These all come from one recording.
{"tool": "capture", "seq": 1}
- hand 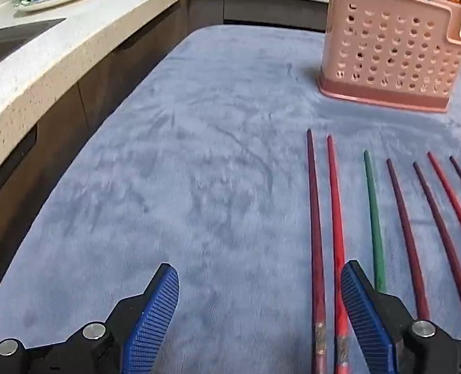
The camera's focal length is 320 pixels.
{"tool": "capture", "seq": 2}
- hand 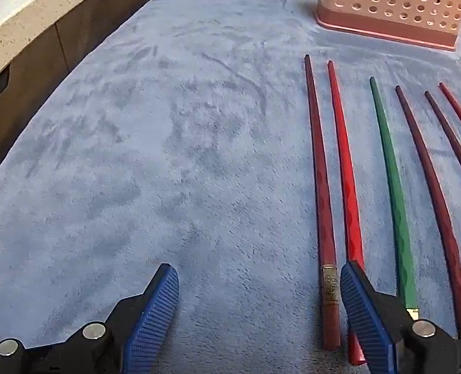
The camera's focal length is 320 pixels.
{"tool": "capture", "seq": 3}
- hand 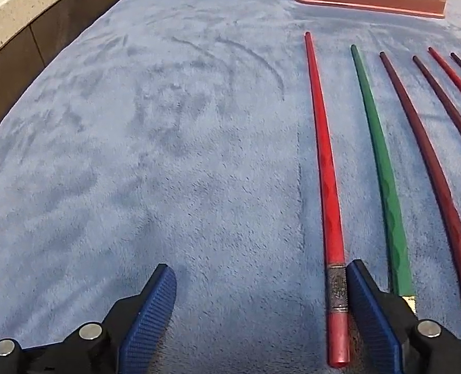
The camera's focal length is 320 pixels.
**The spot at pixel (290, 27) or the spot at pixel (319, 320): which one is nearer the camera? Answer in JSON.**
{"value": "spot at pixel (319, 320)"}

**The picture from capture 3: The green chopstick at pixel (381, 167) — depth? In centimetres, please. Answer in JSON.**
{"value_cm": 14.7}

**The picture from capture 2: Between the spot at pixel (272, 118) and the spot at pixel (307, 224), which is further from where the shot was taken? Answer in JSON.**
{"value": "spot at pixel (272, 118)"}

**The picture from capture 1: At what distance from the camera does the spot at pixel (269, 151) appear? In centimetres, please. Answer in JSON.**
{"value_cm": 29.4}

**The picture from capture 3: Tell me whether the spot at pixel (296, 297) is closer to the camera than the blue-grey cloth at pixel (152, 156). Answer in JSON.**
{"value": true}

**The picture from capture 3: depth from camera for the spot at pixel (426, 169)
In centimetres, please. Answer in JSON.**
{"value_cm": 14.6}

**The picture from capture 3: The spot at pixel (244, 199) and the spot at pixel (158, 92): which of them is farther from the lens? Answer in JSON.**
{"value": "spot at pixel (158, 92)"}

